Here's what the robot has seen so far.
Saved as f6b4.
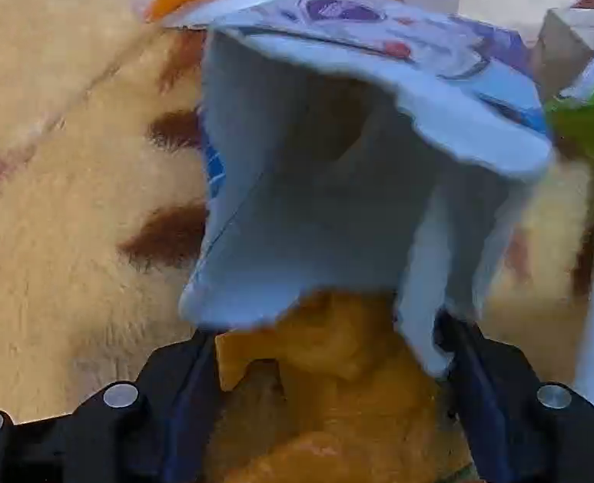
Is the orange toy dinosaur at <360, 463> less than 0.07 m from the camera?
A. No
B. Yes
A. No
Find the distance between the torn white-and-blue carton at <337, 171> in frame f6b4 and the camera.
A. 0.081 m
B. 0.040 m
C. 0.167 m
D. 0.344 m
A. 0.081 m
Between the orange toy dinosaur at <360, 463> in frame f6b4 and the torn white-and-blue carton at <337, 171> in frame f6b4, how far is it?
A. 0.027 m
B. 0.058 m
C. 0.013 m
B. 0.058 m
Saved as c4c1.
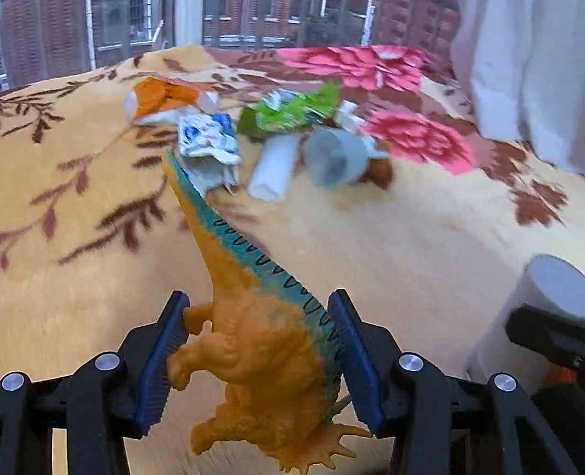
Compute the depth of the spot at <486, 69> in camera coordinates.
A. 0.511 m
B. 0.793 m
A. 0.511 m
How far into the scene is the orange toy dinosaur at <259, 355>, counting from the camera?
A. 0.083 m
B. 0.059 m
A. 0.083 m
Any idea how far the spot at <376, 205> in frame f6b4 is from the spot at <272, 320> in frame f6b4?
0.029 m
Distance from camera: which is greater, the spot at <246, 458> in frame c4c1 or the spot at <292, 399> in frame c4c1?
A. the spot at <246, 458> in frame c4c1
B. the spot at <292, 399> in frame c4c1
A. the spot at <246, 458> in frame c4c1
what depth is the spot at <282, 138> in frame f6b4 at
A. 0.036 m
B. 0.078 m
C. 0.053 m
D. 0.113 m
B. 0.078 m
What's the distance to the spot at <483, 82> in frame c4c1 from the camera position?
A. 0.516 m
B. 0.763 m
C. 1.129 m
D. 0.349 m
A. 0.516 m
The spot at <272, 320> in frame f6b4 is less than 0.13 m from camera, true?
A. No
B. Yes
B. Yes
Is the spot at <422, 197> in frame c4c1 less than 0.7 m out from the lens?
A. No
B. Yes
B. Yes
